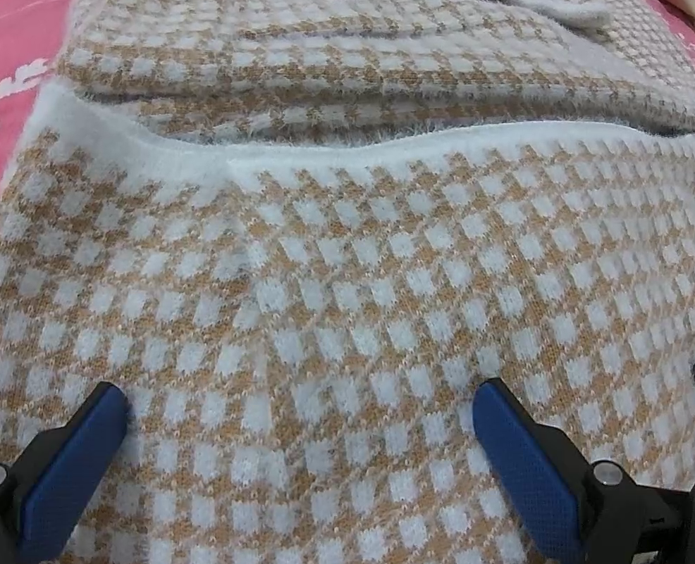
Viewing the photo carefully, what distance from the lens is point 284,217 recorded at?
122mm

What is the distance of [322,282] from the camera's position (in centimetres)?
11.8

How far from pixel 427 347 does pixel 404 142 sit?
0.069 metres

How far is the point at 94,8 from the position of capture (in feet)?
0.454

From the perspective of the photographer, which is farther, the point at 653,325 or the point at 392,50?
the point at 392,50

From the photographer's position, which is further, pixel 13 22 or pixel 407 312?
pixel 13 22

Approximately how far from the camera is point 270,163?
0.129m

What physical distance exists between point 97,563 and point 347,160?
0.138 m

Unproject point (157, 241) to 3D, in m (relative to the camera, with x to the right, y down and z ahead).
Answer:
(-0.056, -0.012, 0.120)

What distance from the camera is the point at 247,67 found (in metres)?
0.140

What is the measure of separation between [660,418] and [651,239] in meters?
0.066

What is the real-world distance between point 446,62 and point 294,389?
128 mm

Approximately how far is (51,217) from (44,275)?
0.018 metres

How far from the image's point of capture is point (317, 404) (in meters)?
0.105

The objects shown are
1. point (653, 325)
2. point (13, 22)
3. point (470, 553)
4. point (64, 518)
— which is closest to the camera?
point (64, 518)

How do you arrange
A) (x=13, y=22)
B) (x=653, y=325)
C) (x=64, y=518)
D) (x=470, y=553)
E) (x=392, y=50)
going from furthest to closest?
(x=13, y=22) > (x=392, y=50) > (x=653, y=325) > (x=470, y=553) > (x=64, y=518)

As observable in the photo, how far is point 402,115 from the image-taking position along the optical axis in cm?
15.1

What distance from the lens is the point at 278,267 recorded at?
117 millimetres

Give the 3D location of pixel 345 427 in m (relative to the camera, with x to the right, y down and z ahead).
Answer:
(0.000, 0.036, 0.103)

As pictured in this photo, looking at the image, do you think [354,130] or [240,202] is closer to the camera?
[240,202]

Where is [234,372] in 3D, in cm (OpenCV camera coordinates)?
(-2.8, 2.3, 10.6)

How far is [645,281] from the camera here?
0.122 m

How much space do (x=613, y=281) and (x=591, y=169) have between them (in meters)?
0.045
